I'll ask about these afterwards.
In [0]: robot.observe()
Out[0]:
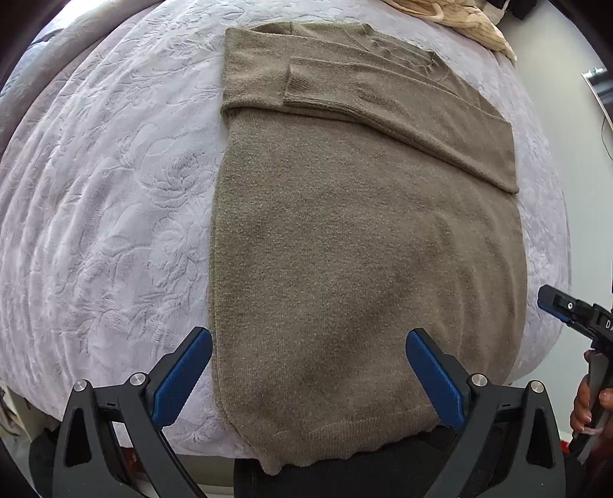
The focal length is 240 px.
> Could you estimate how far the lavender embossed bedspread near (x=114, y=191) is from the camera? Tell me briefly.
Looks like 16.6 cm.
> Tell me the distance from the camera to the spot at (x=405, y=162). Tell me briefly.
About 22.8 cm.
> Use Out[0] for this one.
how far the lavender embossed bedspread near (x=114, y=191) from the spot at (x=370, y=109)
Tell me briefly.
Straight line: 27.6 cm.
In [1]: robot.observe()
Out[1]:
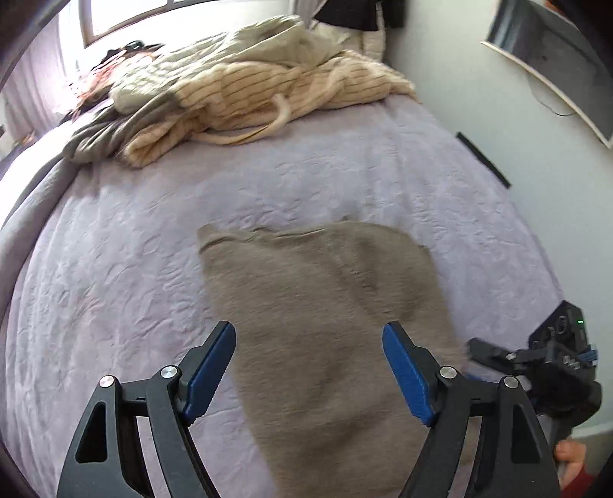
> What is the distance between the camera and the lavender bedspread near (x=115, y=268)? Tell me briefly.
Looks like 25.0 cm.
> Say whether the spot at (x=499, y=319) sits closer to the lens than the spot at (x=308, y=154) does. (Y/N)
Y
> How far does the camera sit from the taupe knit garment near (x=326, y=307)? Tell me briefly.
25.6 cm or so.
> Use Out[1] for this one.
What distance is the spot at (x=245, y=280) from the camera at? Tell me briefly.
Estimated at 26.0 cm.
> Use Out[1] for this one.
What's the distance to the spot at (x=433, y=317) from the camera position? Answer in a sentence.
It's roughly 24.6 cm from the lens.
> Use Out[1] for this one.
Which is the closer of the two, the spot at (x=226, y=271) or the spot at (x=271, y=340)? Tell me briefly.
Closer: the spot at (x=271, y=340)
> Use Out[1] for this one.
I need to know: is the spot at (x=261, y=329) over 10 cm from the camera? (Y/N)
Y
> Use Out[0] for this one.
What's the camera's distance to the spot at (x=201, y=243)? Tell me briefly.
18.0 cm or so.
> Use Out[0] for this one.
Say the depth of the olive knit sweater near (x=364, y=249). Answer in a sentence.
It's 20.6 cm away.
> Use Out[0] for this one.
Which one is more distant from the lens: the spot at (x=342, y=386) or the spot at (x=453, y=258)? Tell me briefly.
The spot at (x=453, y=258).
